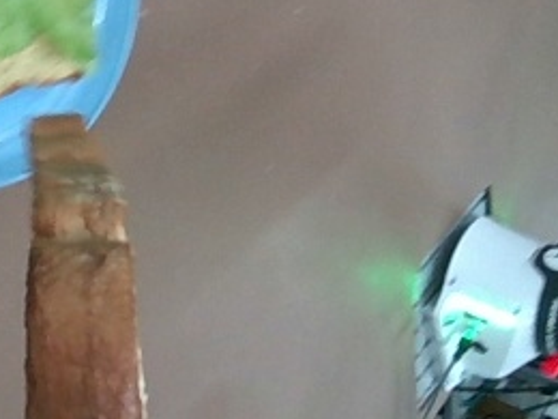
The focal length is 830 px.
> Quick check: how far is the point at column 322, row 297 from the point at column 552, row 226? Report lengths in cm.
~69.3 cm
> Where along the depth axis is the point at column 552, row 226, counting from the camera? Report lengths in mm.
~1392 mm
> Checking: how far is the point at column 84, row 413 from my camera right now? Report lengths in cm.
~12.8 cm
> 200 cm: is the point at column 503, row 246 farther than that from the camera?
Nope
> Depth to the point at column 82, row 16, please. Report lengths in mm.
~446 mm
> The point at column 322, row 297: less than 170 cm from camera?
Yep
